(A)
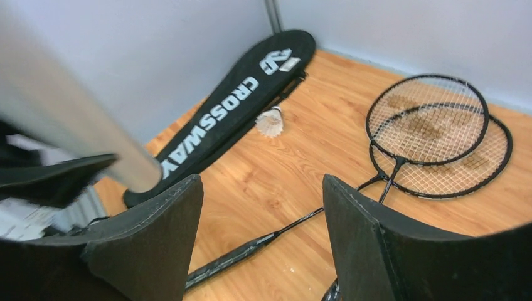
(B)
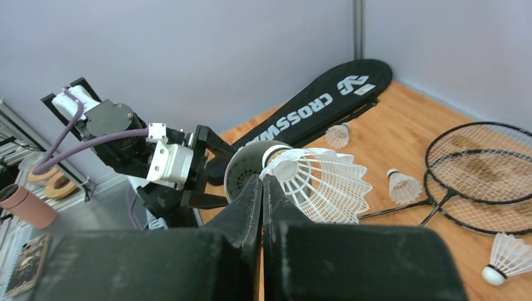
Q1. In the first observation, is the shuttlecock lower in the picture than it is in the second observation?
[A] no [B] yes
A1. [A]

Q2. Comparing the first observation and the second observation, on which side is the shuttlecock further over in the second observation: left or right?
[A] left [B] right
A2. [B]

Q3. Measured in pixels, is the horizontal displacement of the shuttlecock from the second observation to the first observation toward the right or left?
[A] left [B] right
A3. [A]

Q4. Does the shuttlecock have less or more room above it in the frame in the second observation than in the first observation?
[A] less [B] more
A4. [B]

